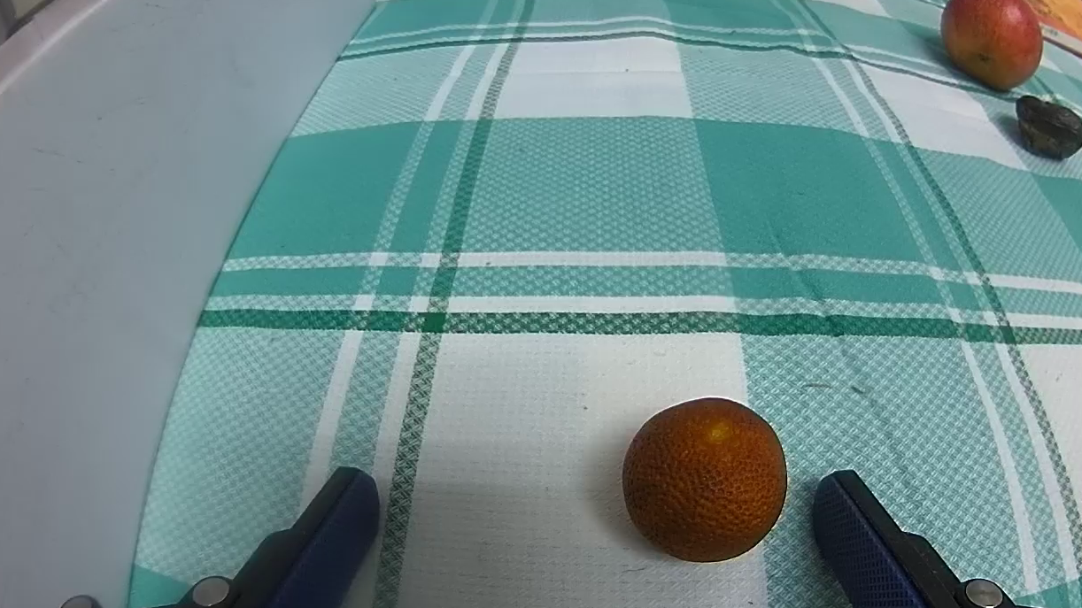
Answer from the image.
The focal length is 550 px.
If you stretched a string from the shiny red apple @ (988, 25) straight to the small orange fruit @ (703, 468), how long would it be in cm? Answer: approximately 30.2 cm
Before I pick it up, is the small orange fruit @ (703, 468) wider than 2 cm? True or false? Answer: true
Out of the shiny red apple @ (988, 25) and the small orange fruit @ (703, 468), which is closer in? Answer: the small orange fruit
